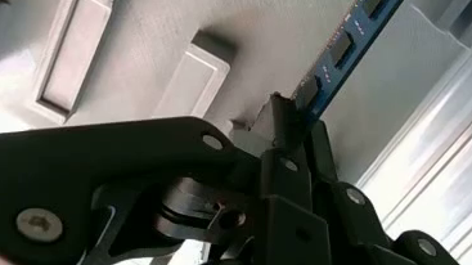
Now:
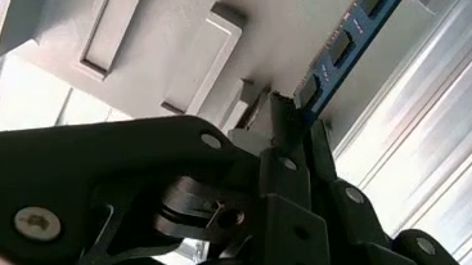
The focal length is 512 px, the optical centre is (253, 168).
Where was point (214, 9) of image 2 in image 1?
[196, 41]
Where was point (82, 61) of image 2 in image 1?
[39, 100]
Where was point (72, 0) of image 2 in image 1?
[27, 27]
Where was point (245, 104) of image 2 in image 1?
hidden
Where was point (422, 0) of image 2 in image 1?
[454, 32]
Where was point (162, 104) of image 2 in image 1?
hidden
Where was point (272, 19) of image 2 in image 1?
[267, 51]
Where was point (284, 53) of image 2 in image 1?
[283, 90]
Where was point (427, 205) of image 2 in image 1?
hidden
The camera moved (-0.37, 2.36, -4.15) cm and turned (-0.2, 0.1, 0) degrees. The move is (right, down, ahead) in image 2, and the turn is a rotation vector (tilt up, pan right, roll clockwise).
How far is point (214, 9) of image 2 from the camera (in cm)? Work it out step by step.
Same point in image 1: (196, 41)
Lens distortion: small
Without the rotation = (196, 41) rotated by (0.2, -0.1, 0) degrees = (195, 39)
Parallax in y = 39 - 9 = 30 px
Pixels from centre = 39 - 168 = -129 px
Depth = (focal length * move down - pixels from centre * move ahead) / parallax = (512 * 2.36 - (-129) * (-4.15)) / 30 = (1208.32 - 535.35) / 30 = 672.97 / 30 = 22.4 cm
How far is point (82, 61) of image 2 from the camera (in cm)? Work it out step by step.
Same point in image 1: (39, 100)
Lens distortion: small
Without the rotation = (39, 100) rotated by (0.2, -0.1, 0) degrees = (38, 98)
Parallax in x = 38 - 82 = -44 px
Pixels from centre = 38 - 253 = -215 px
Depth = (focal length * move right - pixels from centre * move ahead) / parallax = (512 * (-0.37) - (-215) * (-4.15)) / (-44) = (-189.44 - 892.25) / (-44) = -1081.69 / (-44) = 24.6 cm
